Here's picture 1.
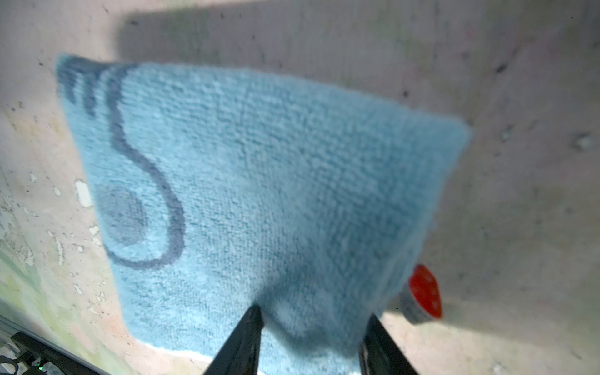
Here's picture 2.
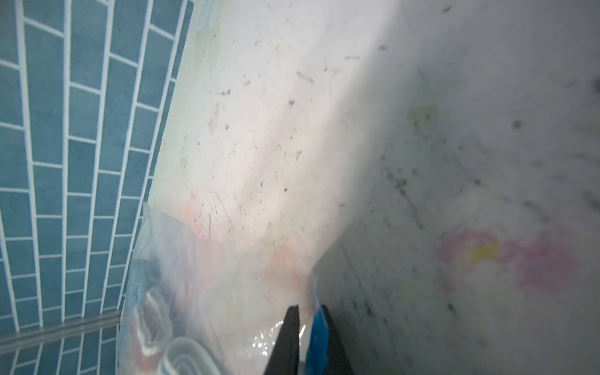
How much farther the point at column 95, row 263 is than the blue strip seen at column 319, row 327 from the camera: 487 millimeters.
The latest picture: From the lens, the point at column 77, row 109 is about 359 millimeters away.
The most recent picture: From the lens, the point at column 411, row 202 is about 75 millimeters away.
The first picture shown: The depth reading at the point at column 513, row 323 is 80 millimeters.
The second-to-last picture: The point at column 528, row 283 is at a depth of 74 millimeters.
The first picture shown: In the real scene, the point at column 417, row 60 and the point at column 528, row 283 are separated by 81 millimeters, point to point.
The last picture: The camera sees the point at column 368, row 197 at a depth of 88 millimeters.
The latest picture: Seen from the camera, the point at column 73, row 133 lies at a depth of 377 millimeters.
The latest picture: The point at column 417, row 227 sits 73 millimeters from the camera.
